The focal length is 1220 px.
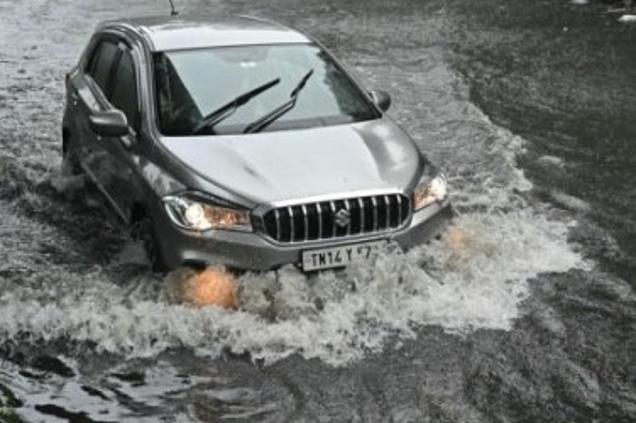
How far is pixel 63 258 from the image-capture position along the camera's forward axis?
8680 mm

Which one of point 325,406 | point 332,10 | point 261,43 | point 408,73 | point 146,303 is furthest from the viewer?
point 332,10

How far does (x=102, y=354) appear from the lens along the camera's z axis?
6.79 meters

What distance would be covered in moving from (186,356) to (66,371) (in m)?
0.62

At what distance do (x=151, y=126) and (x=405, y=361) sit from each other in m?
2.39

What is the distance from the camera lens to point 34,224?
962 centimetres

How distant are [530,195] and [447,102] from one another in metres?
5.34

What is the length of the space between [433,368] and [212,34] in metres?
3.37

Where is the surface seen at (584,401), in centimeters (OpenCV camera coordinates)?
(131, 94, 596)

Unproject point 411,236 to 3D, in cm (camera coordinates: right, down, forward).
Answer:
(55, 15, 722)

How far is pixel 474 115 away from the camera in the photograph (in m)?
14.3

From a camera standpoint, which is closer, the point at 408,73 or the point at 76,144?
the point at 76,144

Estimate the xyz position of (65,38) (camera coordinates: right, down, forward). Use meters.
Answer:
(-4.52, -3.12, 22.39)

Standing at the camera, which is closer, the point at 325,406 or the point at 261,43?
the point at 325,406

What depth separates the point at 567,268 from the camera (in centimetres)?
814

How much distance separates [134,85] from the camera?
27.2 feet

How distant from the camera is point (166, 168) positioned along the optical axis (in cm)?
737

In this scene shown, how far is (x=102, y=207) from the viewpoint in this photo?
9045 millimetres

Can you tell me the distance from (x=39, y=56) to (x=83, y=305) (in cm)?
1318

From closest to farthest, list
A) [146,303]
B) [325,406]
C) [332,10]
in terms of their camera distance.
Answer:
[325,406], [146,303], [332,10]

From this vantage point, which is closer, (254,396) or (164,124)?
(254,396)

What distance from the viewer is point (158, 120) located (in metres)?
7.82

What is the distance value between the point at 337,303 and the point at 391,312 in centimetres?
31
